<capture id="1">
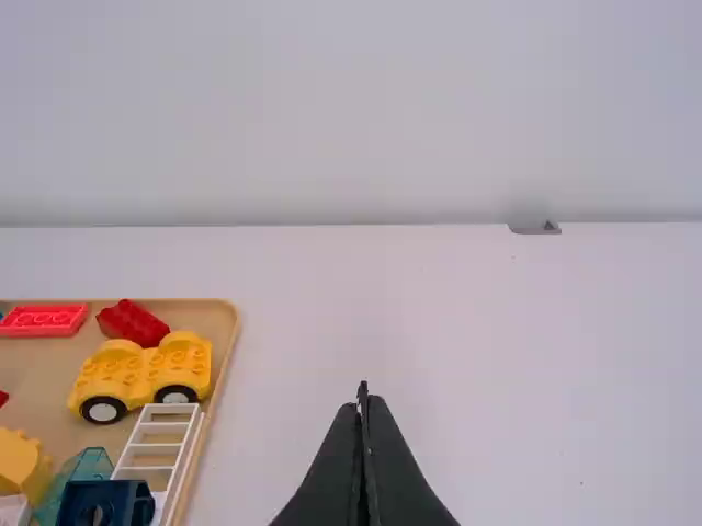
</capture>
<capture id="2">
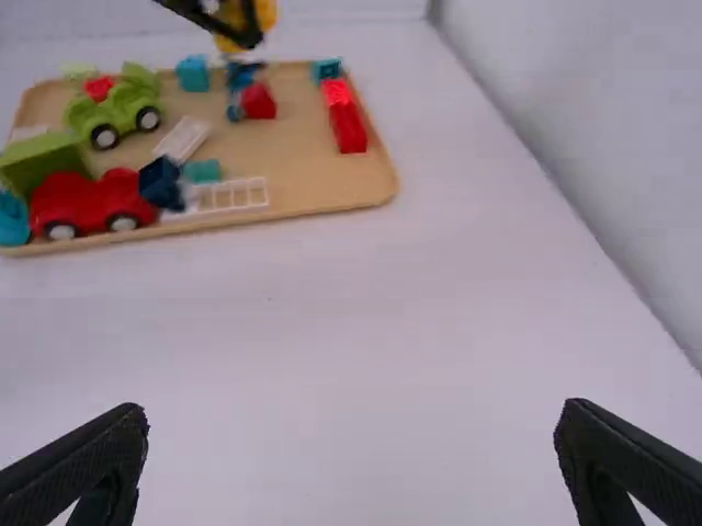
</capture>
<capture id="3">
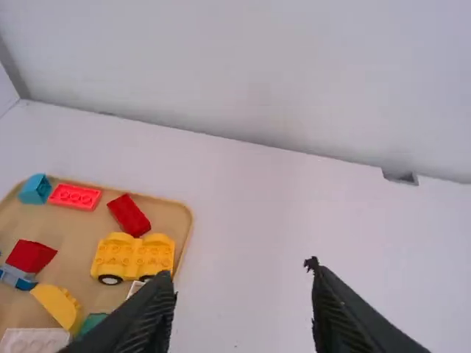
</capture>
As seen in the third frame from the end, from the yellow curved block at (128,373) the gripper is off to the right.
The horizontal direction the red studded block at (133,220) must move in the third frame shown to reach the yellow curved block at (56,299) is left.
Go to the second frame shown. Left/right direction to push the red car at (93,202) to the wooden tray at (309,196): right.
